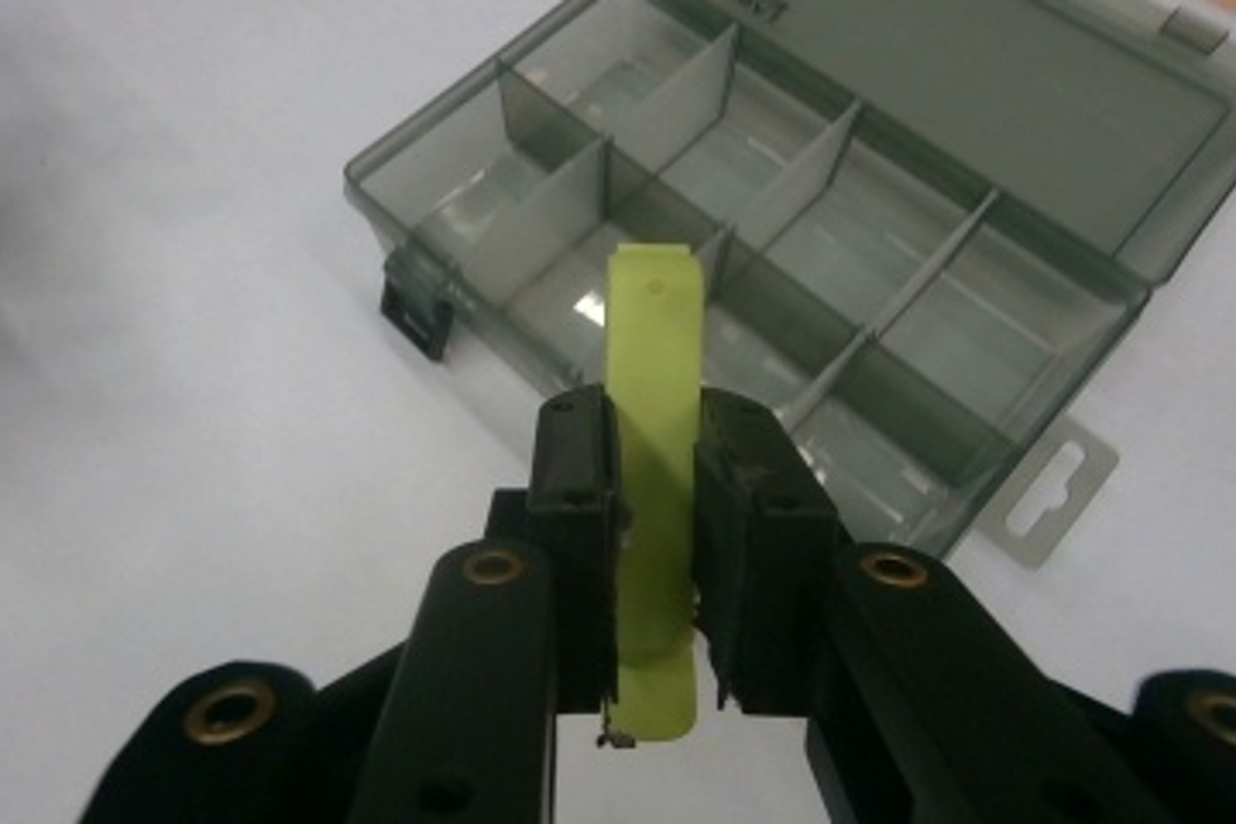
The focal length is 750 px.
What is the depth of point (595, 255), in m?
0.25
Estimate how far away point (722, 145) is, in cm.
26.9
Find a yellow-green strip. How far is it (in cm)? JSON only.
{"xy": [650, 427], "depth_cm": 9.1}
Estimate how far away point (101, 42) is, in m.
0.30
